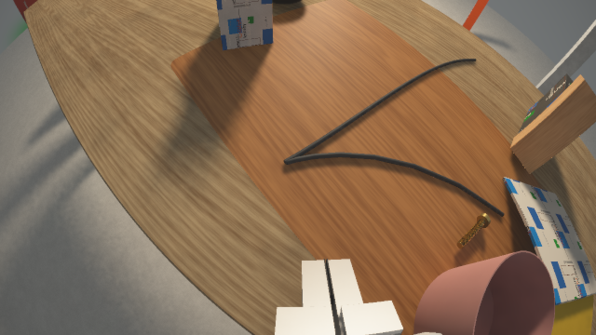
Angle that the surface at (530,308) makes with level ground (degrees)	88
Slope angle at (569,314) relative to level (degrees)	0
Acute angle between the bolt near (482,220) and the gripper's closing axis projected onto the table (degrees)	29
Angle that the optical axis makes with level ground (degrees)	65
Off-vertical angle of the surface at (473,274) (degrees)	2
